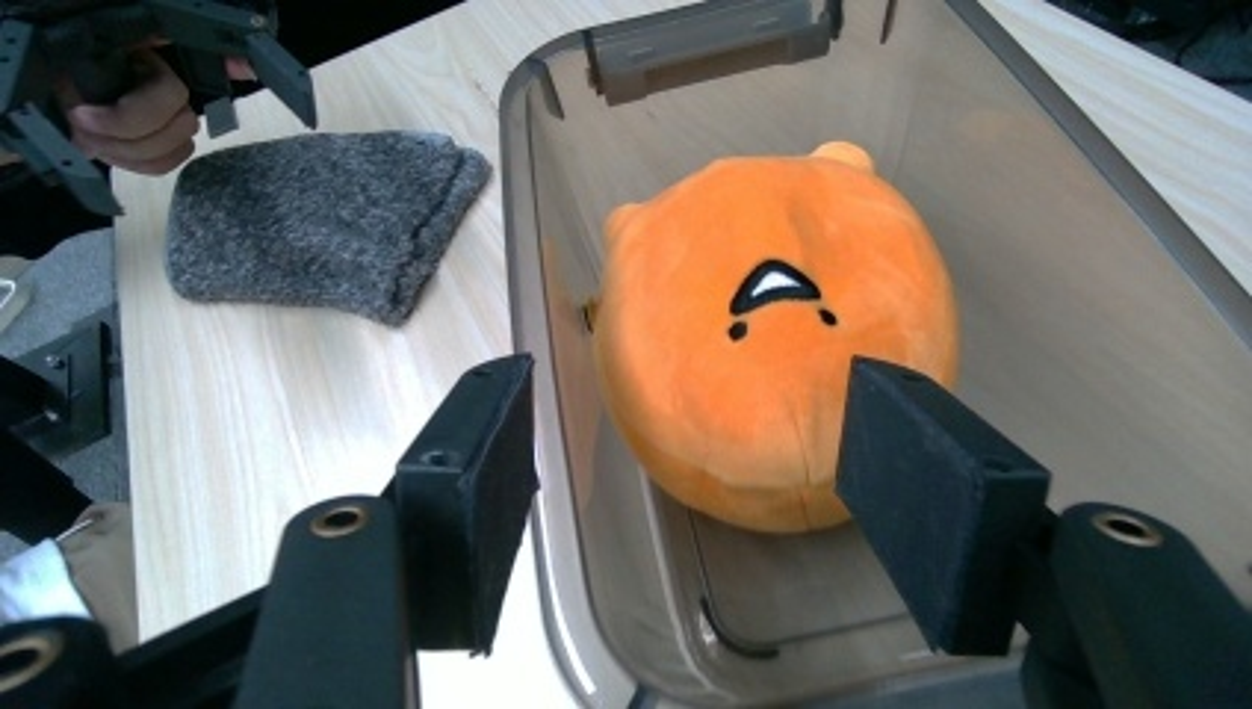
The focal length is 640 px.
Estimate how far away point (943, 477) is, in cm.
7.6
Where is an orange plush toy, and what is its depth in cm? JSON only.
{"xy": [775, 273], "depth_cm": 18.5}
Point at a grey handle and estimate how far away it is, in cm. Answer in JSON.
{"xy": [665, 51], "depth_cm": 24.4}
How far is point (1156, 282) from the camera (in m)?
0.162
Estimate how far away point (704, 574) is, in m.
0.252
